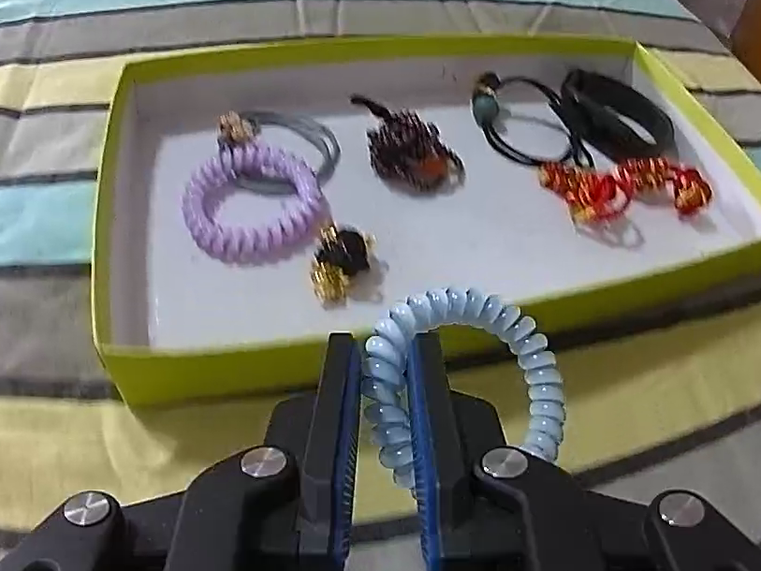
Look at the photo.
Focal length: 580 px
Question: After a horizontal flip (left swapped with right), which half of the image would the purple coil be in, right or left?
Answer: Right.

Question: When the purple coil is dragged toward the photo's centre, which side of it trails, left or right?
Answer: Left.

